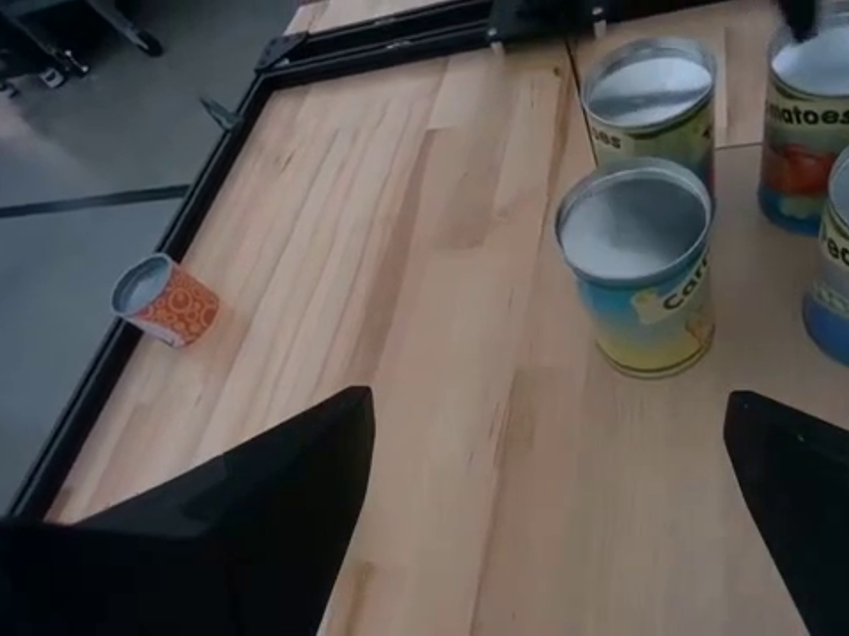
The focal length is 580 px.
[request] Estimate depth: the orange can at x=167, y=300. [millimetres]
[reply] That's 500 millimetres.
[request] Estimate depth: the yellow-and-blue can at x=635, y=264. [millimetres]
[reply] That's 244 millimetres.
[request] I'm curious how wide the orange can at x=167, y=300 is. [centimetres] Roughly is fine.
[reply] 8 centimetres wide.
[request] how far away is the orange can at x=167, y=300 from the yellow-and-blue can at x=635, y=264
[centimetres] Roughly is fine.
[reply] roughly 44 centimetres
